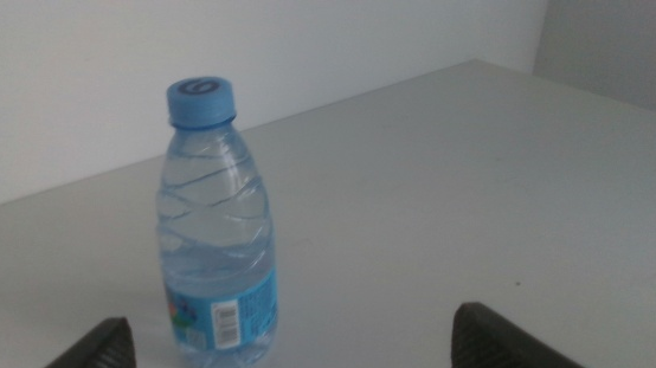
If you swept your gaze across the photo from one side edge to the other, which edge, right or left, should you start from to reach the blue cap at (199, 96) as early as possible? Answer: left
Does a band rising from the image's bottom edge touch the blue cap at (199, 96) before it touches the bottle at (225, 323)? Answer: no
If only the right half of the picture were blacked out, would the blue cap at (199, 96) be mostly blacked out too? Answer: no
Would someone who claims the bottle at (225, 323) lies right of the image centre be mistaken? Answer: yes
